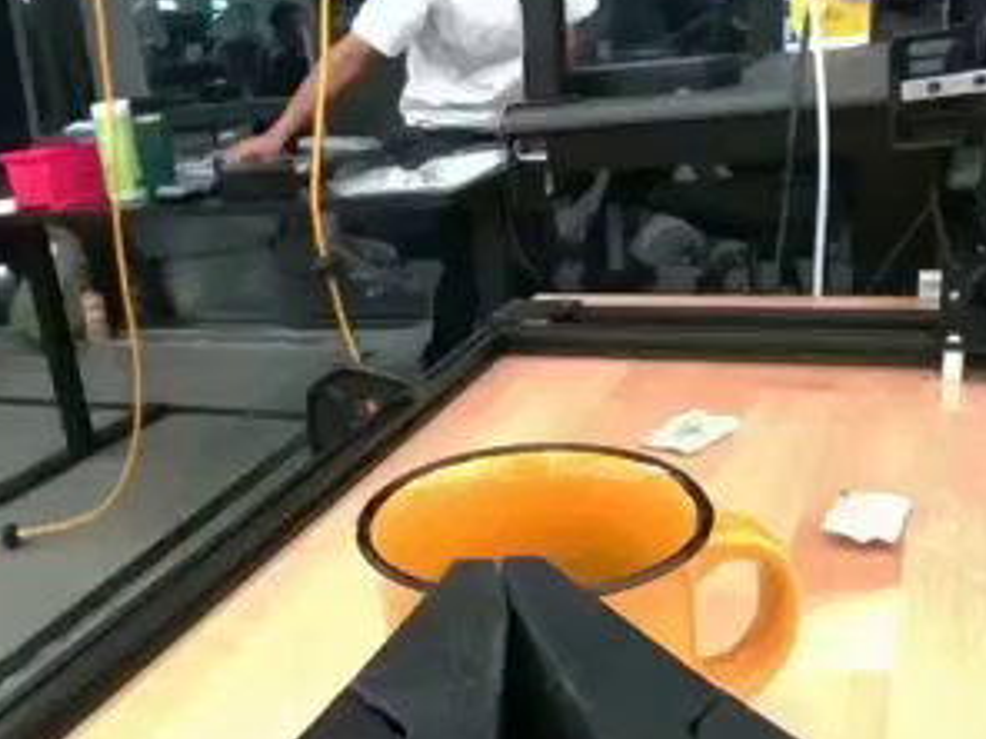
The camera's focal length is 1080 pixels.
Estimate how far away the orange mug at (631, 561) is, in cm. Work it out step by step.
True size ≈ 15.0 cm
Edges: (364, 507), (799, 595)
Apparent size = √((799 - 364)² + (595 - 507)²) = 444 px
Distance from the camera = focal length × true size / apparent size = 1080 × 15.0 / 444 = 36.5 cm
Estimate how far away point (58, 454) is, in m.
3.283
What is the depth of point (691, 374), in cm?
75.1
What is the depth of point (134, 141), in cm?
241.9
